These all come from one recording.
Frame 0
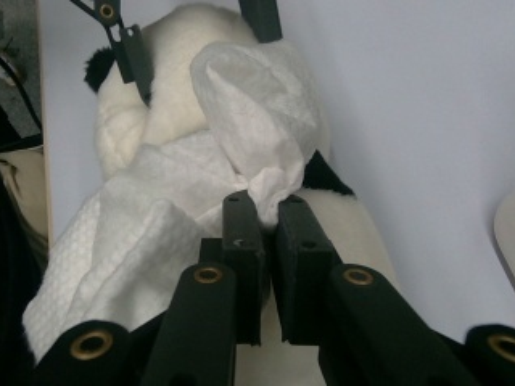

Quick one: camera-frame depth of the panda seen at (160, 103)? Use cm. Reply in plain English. Estimated at 15.8 cm.
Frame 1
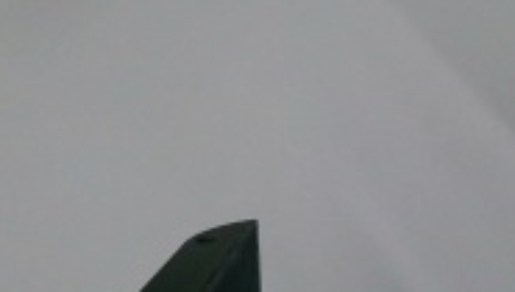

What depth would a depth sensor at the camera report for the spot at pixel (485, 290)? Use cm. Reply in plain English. It's about 17.4 cm away.
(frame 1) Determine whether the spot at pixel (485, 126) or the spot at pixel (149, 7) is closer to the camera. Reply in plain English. Pretty sure it's the spot at pixel (485, 126).
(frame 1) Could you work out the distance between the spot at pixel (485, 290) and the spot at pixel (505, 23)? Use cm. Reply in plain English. Close to 11.2 cm.
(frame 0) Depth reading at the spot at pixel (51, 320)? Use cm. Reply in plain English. Roughly 10.0 cm from the viewpoint.
